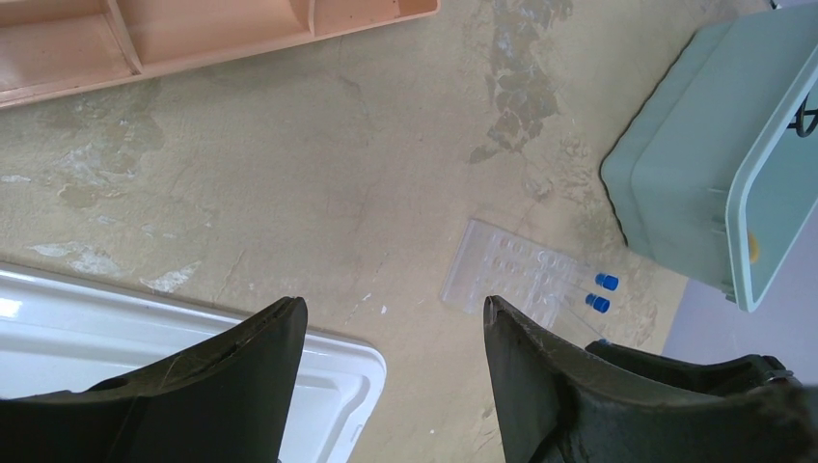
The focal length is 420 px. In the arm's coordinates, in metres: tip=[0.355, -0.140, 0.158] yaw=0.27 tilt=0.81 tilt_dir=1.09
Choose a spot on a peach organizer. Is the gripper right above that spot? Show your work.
Peach organizer: pixel (80, 45)
Going straight down, the gripper lands at: (268, 222)
Gap right in the image ~ -0.078 m
Gap up in the image ~ 0.093 m
Image right, in the arm's axes = (cos(yaw), sin(yaw)) = (cos(0.27), sin(0.27)) = (0.964, 0.267)
Image up, in the arm's axes = (-sin(yaw), cos(yaw)) = (-0.267, 0.964)
Move = gap right * image right + gap up * image up = -0.078 * (0.964, 0.267) + 0.093 * (-0.267, 0.964) = (-0.100, 0.069) m
New position = tip + move = (0.355, -0.140) + (-0.100, 0.069) = (0.255, -0.071) m
Length of the move = sqrt((-0.100)**2 + 0.069**2) = 0.121 m
Lined up (within 0.02 m)? 0.121 >= 0.02, so no
